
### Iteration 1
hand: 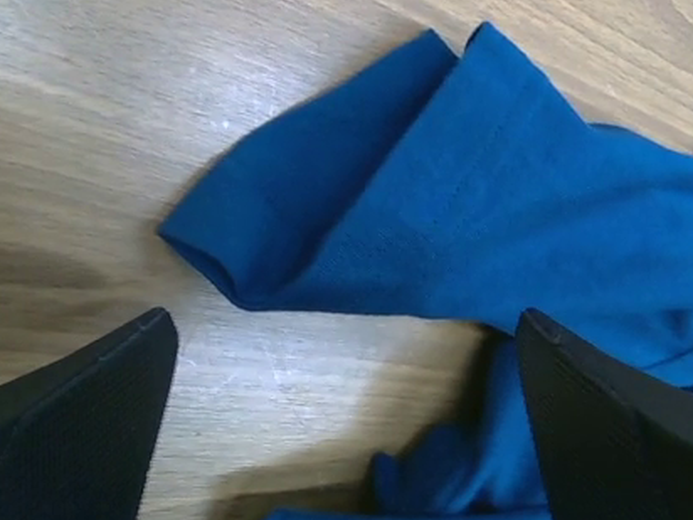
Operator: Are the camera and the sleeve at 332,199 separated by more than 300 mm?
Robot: No
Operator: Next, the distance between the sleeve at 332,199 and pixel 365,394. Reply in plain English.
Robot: Approximately 67 mm.
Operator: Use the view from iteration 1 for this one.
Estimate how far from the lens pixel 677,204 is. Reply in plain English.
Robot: Maybe 203 mm.

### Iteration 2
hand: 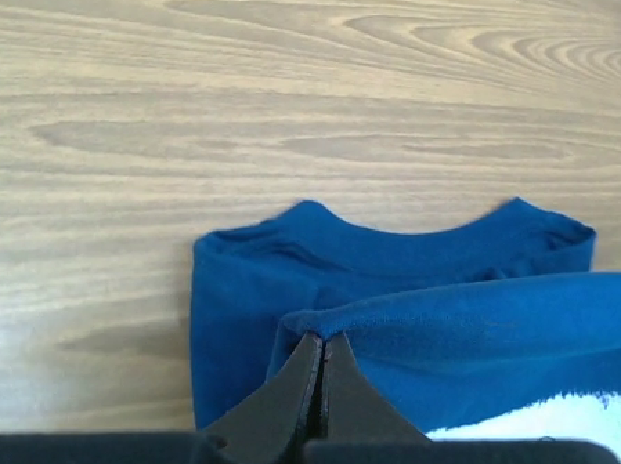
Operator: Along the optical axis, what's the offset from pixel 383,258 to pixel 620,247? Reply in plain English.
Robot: Close to 75 mm.

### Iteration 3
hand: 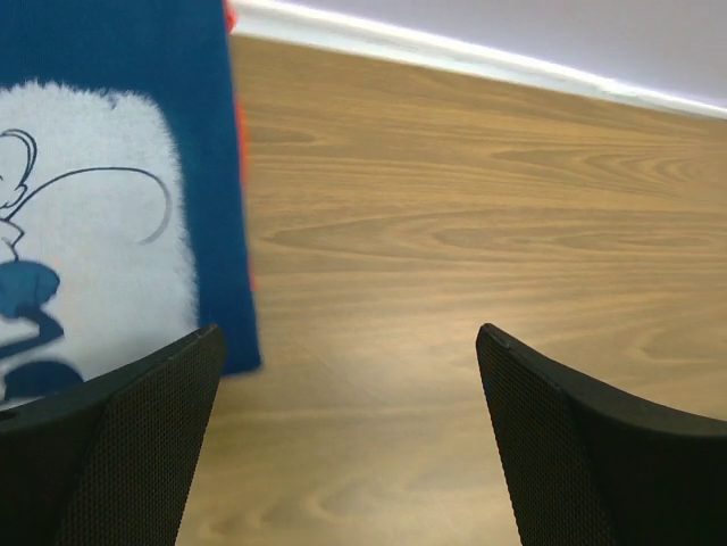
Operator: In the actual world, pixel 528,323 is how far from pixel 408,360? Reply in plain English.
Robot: About 109 mm apart.
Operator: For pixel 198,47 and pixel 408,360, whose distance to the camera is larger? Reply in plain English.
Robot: I'd go with pixel 408,360.
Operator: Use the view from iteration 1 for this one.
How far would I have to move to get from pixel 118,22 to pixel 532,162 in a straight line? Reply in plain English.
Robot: Close to 110 mm.
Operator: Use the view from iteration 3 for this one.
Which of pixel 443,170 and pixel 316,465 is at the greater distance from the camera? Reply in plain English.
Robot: The farther one is pixel 443,170.
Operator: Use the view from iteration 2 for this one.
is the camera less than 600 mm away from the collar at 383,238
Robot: Yes
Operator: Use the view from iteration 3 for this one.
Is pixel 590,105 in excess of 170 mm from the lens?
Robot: Yes
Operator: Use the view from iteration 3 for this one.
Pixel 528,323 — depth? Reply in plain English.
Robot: Estimated at 349 mm.
